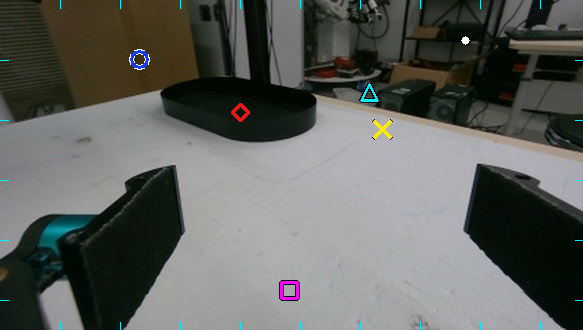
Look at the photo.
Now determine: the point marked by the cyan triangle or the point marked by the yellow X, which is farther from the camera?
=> The point marked by the cyan triangle, it's more distant.
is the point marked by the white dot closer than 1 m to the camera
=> No
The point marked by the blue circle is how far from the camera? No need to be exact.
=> Roughly 1.5 m.
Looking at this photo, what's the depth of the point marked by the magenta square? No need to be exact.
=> Estimated at 0.2 m.
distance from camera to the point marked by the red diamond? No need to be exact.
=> Estimated at 0.5 m.
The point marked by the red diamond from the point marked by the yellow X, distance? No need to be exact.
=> Best guess: 0.2 m.
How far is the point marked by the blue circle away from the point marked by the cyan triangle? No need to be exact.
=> About 2.0 m.
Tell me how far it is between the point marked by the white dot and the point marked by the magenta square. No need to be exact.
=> 2.9 m or so.
